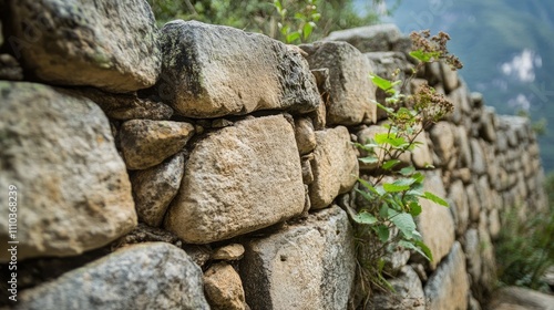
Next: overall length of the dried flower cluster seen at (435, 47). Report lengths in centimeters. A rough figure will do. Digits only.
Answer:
14
